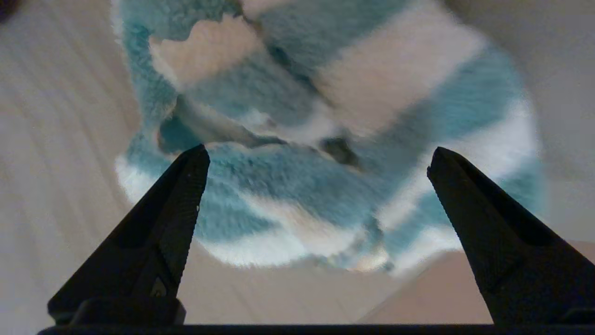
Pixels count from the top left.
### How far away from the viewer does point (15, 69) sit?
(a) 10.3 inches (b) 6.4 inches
(b) 6.4 inches

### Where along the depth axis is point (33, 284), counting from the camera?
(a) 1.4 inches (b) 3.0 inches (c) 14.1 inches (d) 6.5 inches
(d) 6.5 inches

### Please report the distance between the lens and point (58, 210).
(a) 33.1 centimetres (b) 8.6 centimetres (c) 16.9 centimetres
(c) 16.9 centimetres

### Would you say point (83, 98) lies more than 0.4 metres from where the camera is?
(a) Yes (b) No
(b) No

